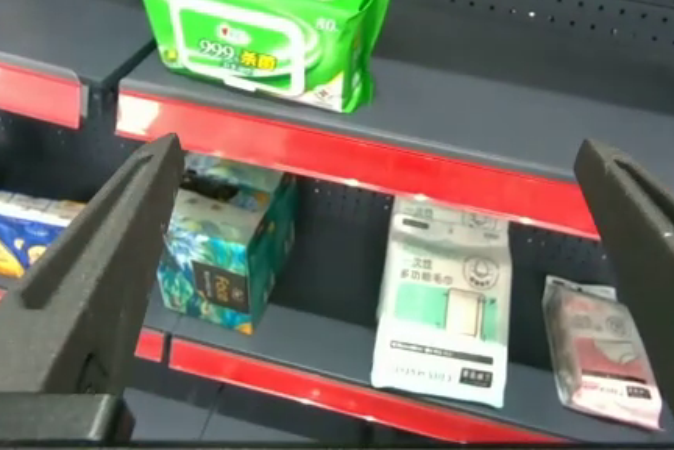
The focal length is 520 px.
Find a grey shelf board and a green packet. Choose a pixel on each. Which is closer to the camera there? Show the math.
Grey shelf board: pixel (41, 13), depth ≈ 49.0 cm
Green packet: pixel (267, 25), depth ≈ 37.8 cm
Compare the depths: 37.8 < 49.0
Answer: green packet
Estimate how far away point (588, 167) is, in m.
0.128
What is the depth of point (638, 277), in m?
0.107
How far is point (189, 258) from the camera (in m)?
0.606
